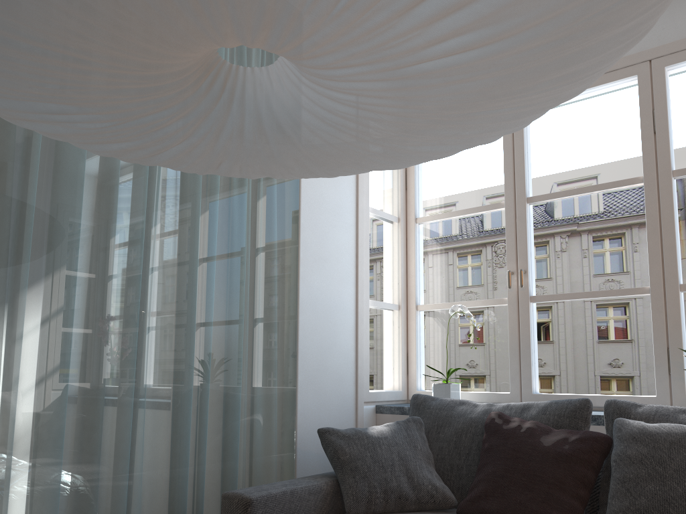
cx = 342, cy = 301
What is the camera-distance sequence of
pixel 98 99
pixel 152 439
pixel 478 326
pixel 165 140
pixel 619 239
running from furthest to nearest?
1. pixel 619 239
2. pixel 478 326
3. pixel 152 439
4. pixel 165 140
5. pixel 98 99

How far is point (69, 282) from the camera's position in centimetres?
195

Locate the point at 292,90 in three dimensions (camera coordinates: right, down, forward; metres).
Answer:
(-0.09, -0.39, 1.10)

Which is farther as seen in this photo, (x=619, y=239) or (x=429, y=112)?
(x=619, y=239)

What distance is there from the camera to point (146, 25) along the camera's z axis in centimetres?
83

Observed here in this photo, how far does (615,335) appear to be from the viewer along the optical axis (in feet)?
181

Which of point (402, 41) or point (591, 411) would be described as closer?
point (402, 41)

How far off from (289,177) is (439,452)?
1.48m

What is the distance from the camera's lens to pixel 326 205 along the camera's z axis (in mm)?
3028

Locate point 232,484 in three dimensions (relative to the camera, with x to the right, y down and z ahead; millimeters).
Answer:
(-452, 746, 2417)

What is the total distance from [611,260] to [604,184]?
58191mm

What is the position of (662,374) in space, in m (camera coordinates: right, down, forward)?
(1.44, 0.33, 2.66)

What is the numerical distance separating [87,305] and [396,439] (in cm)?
131

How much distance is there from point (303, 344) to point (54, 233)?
1238 mm

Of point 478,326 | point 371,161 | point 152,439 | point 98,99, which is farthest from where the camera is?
point 478,326

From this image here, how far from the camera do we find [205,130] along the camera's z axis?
1.18 m

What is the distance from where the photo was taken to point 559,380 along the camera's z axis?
190 feet

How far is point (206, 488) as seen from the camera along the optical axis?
91.1 inches

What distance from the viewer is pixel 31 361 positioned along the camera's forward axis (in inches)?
72.3

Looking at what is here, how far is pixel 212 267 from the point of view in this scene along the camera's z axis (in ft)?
7.94

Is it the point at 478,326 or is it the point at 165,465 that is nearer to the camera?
the point at 165,465

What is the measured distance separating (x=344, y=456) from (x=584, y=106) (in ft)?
93.8

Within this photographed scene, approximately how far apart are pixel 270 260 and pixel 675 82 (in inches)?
1084
